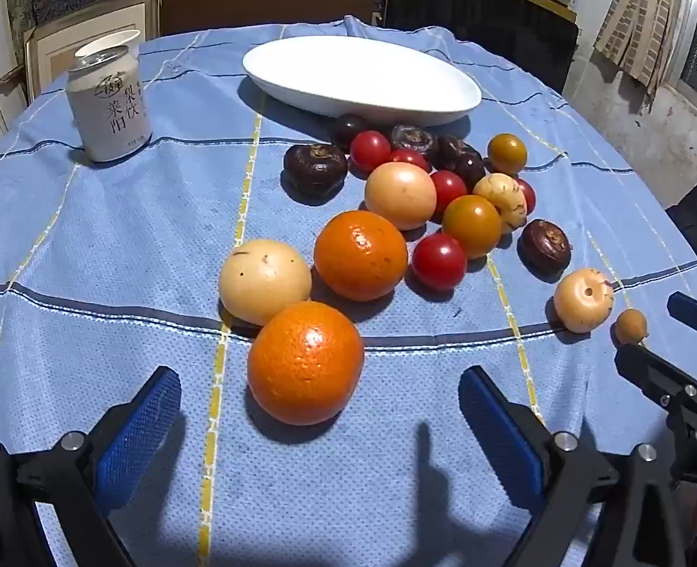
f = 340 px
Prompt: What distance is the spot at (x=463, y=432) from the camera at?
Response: roughly 140 mm

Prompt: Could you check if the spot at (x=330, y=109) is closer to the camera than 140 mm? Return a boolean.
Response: false

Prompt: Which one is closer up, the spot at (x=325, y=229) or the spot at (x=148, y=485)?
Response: the spot at (x=148, y=485)

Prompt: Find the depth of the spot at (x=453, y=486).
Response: roughly 125 mm

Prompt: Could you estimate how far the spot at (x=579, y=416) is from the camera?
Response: roughly 148 mm

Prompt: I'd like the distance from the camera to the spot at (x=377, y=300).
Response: roughly 176 mm

